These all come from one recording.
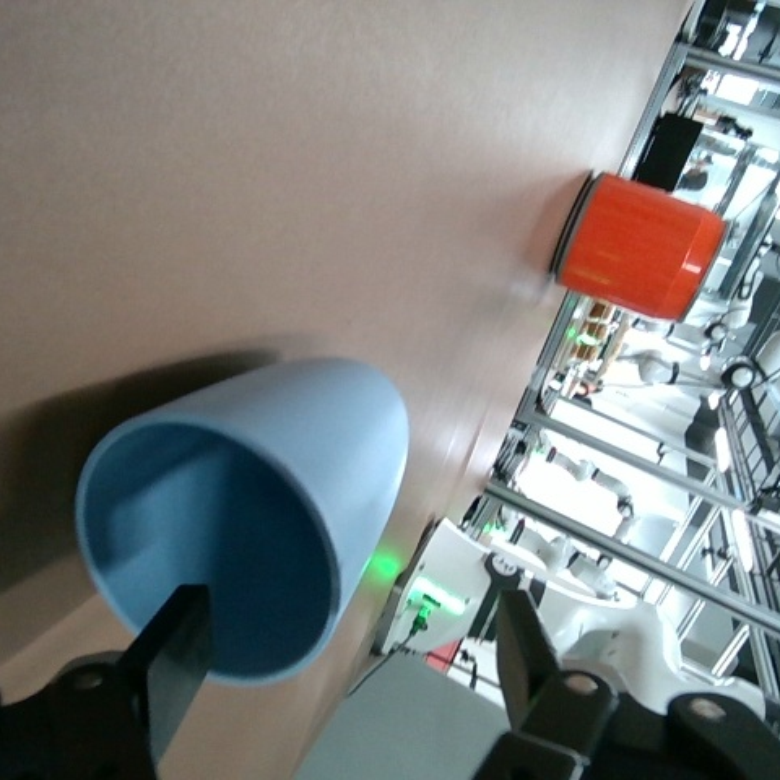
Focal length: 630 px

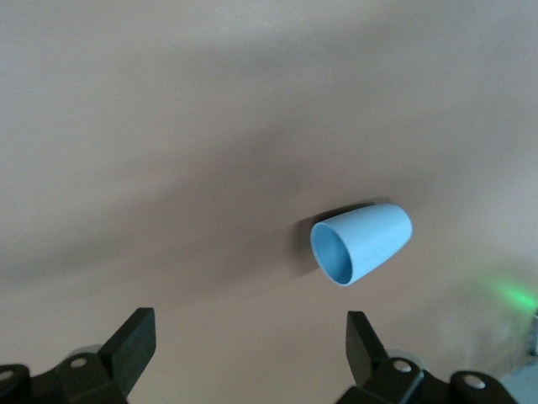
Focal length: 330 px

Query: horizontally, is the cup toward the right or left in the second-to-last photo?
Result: Left.
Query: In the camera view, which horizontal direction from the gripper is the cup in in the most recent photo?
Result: Right.
